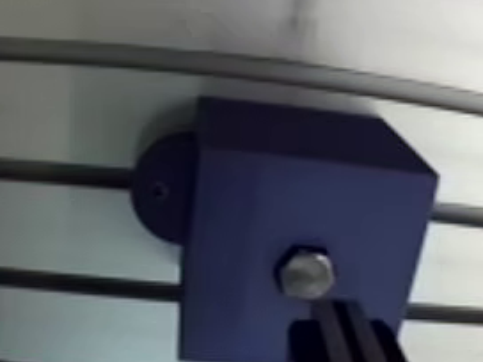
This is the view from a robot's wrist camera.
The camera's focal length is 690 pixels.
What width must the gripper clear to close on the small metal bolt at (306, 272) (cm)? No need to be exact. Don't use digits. Two centimetres.
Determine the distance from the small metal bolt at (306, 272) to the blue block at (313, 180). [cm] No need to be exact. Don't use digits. Three centimetres.
